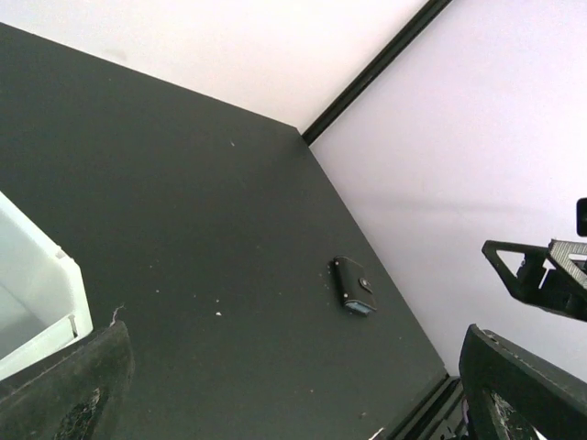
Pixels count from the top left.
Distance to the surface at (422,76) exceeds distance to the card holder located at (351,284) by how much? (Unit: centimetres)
21.2cm.
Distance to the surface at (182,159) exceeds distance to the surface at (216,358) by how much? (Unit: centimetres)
17.7cm.
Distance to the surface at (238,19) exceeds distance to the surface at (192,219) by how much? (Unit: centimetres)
17.2cm.
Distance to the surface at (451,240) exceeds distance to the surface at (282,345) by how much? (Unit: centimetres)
33.9cm.
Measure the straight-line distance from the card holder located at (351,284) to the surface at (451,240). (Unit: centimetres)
30.9cm.
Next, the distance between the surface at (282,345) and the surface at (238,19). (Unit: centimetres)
59.3cm.
